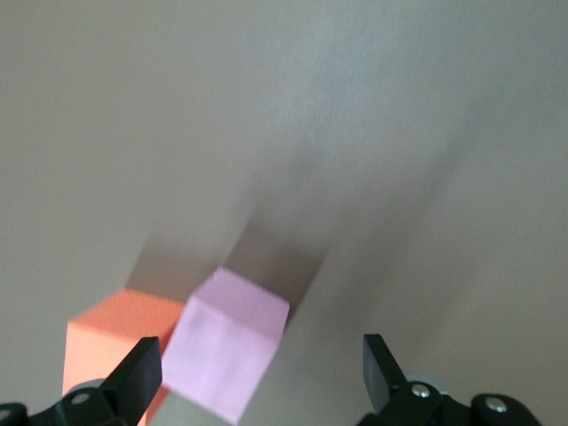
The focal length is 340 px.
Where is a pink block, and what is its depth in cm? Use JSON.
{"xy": [225, 339], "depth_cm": 20.1}
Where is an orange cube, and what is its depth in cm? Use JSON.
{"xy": [105, 332], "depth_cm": 21.8}
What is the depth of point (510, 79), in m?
0.206
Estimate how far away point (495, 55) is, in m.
0.204
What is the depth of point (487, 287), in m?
0.230
